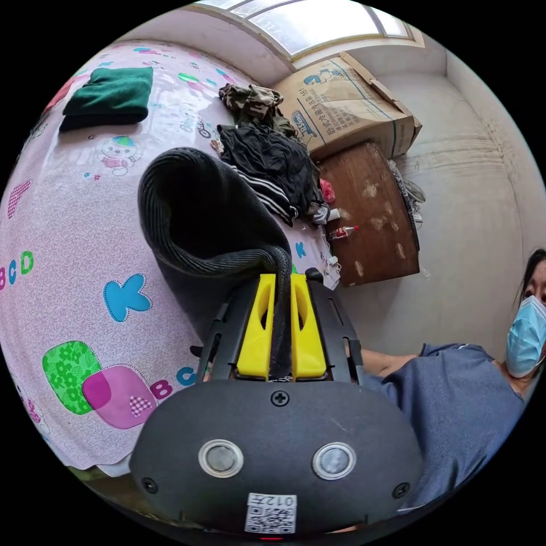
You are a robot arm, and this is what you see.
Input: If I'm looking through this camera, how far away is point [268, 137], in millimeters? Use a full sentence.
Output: Measured from the camera, point [268, 137] is 589 mm away.
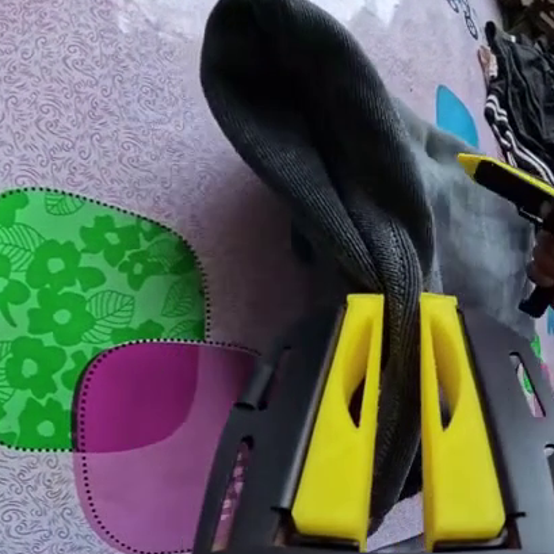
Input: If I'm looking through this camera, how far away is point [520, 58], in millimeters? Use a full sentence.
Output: Measured from the camera, point [520, 58] is 640 mm away.
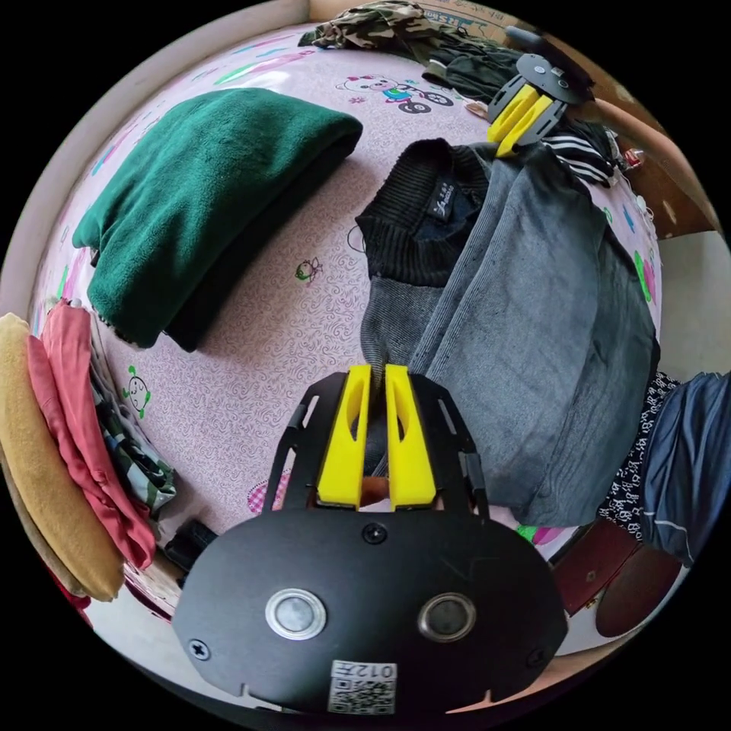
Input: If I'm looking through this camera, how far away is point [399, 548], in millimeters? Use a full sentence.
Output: Measured from the camera, point [399, 548] is 44 mm away.
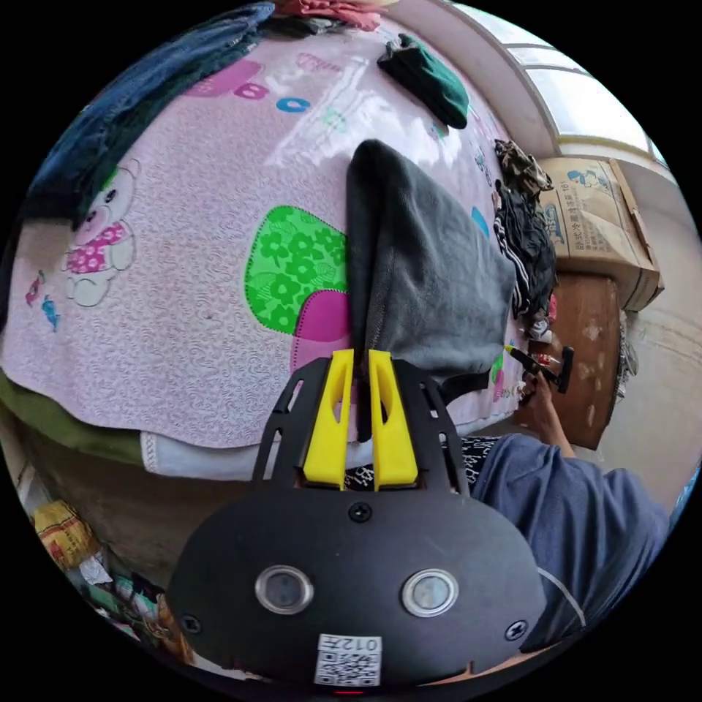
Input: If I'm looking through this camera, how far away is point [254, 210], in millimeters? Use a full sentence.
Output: Measured from the camera, point [254, 210] is 147 mm away.
